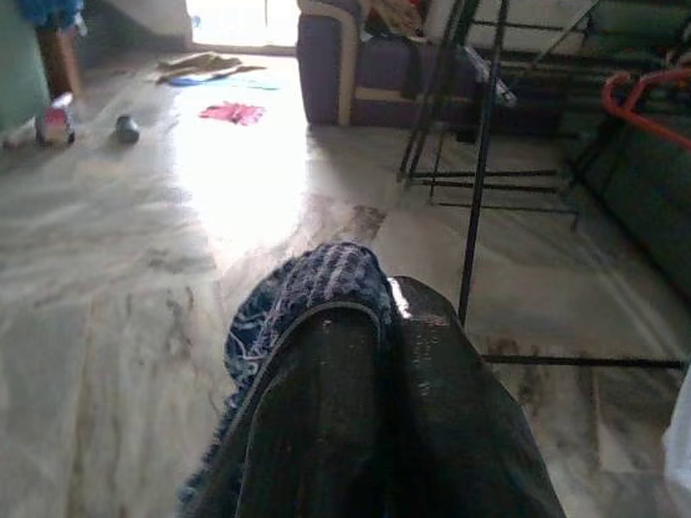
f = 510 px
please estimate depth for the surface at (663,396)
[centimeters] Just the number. 96.4
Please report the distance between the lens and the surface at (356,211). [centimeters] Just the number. 139.6
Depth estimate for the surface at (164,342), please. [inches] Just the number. 38.6
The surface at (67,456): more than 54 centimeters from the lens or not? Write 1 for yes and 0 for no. 1
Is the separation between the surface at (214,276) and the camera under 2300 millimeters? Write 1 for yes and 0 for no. 1
